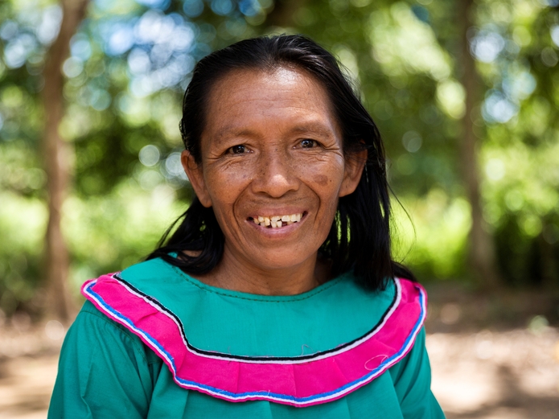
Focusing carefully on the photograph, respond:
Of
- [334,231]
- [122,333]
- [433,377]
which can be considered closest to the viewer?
[122,333]

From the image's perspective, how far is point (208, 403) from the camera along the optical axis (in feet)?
4.79

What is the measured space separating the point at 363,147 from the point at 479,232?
7550mm

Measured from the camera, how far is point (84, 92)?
10270 millimetres

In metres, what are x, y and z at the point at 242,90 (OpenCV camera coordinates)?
(-0.09, -0.30, 1.55)

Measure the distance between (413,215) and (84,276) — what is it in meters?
8.36

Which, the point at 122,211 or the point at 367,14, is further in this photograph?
the point at 122,211

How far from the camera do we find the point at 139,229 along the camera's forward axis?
1209cm

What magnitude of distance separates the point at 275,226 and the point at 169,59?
263 inches

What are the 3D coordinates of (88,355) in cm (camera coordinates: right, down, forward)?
(-43, 33, 137)

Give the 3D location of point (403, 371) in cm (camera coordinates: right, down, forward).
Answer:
(36, 47, 178)

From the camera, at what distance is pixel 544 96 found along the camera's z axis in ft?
26.9

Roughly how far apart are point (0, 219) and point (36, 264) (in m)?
0.98

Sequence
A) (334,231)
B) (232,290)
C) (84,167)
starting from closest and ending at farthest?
(232,290) < (334,231) < (84,167)

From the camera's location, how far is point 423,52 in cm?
1184

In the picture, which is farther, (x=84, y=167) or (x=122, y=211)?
(x=122, y=211)

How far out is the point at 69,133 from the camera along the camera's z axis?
9948mm

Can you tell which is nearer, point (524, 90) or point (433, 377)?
point (433, 377)

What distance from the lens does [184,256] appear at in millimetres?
1735

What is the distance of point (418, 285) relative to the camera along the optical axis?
203 centimetres

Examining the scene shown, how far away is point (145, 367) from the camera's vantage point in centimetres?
142

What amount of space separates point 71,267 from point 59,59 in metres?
4.69

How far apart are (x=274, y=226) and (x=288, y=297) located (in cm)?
25
